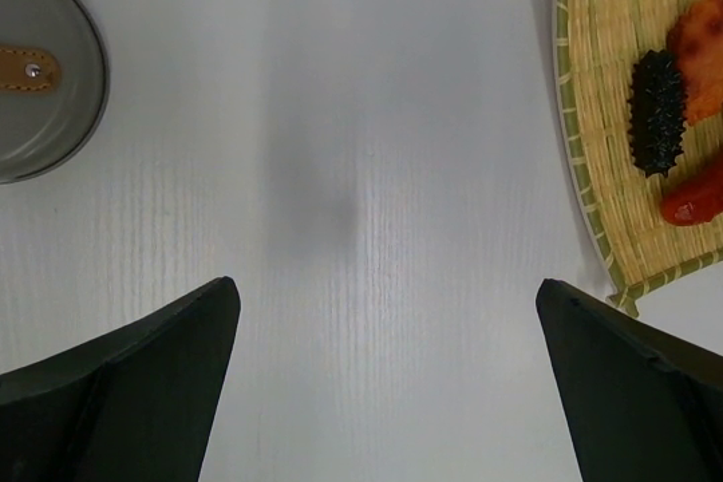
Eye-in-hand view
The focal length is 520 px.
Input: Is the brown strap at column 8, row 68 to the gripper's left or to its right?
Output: From what I can see, left.
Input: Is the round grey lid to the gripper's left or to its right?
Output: From what I can see, left.
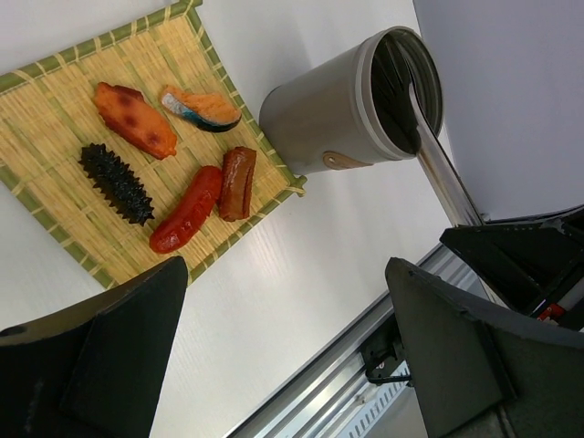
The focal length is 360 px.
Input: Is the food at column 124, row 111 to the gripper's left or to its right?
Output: From what I can see, left.
